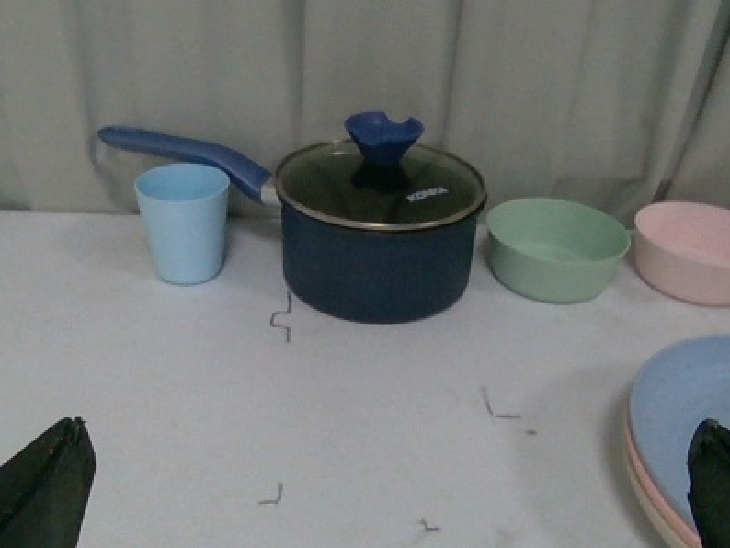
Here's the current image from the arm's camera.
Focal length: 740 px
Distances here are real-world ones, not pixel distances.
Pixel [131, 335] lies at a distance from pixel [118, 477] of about 14.5cm.
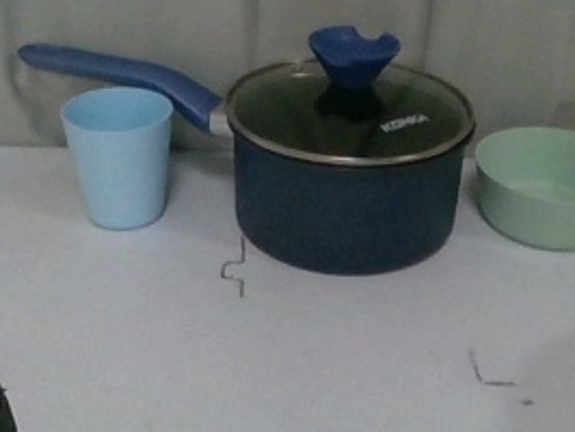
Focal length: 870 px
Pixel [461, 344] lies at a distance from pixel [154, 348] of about 18.6cm.
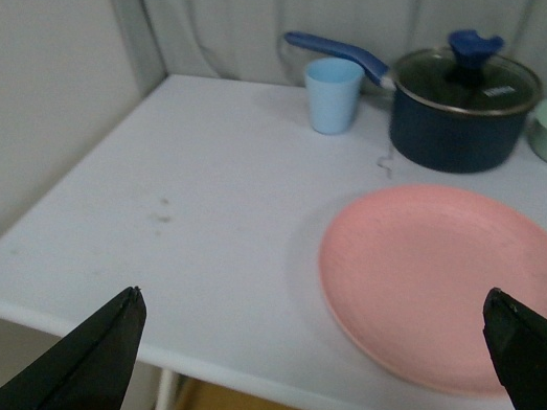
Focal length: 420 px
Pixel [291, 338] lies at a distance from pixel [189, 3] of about 51.9cm.
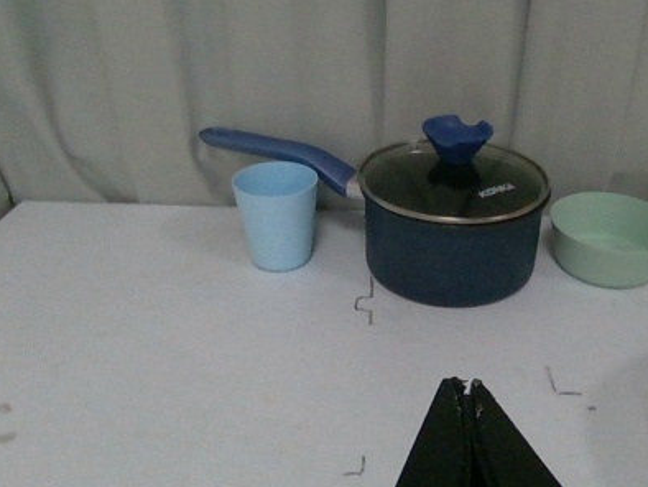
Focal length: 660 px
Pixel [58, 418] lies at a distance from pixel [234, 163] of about 31.4cm.
